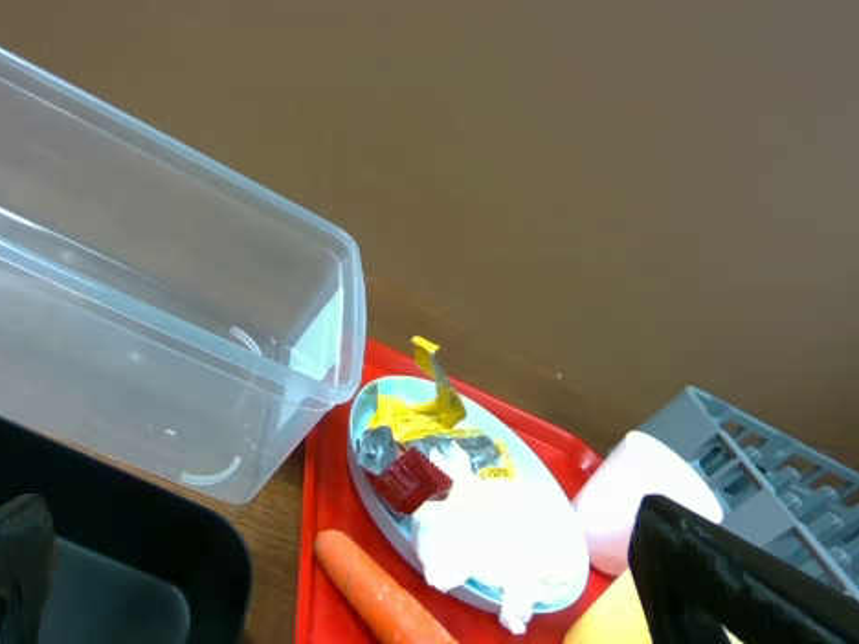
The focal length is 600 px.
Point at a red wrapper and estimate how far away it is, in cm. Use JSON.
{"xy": [413, 481], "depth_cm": 32.5}
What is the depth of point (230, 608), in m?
0.224
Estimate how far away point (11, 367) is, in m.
0.258
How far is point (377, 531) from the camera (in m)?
0.338
